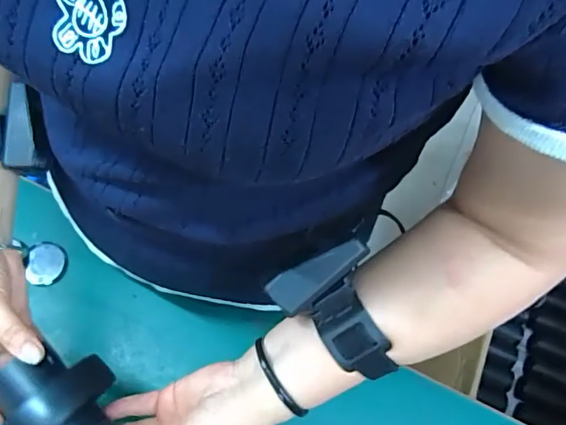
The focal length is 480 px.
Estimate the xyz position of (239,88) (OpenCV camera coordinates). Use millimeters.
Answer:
(-17, -45, 178)

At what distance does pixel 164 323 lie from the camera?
1.644ft

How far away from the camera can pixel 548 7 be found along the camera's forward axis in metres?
0.15

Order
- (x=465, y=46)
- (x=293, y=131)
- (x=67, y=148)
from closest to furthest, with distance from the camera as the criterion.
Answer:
(x=465, y=46)
(x=293, y=131)
(x=67, y=148)

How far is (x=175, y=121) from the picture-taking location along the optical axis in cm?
19.4

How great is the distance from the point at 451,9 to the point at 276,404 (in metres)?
0.27

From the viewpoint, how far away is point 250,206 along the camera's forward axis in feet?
1.02

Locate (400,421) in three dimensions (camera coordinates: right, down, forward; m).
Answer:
(0.111, 0.204, 0.489)

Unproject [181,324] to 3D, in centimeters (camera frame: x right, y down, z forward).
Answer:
(-10.9, 12.0, 50.3)

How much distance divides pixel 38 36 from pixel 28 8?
0.01m

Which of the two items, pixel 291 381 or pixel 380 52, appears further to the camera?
pixel 291 381

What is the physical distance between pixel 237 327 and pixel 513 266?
28.6 cm

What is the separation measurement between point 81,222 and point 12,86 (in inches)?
5.47

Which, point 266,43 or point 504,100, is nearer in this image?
point 266,43

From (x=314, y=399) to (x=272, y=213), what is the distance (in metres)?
0.13

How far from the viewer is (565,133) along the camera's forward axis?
21.1 cm

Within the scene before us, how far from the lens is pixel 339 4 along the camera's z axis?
159 mm

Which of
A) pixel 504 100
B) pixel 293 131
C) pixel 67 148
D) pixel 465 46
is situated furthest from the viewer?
pixel 67 148

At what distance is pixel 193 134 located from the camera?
0.642 feet

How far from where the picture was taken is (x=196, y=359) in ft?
1.61

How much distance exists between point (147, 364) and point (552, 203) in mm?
383

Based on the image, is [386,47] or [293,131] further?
[293,131]

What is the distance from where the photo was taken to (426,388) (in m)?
0.50
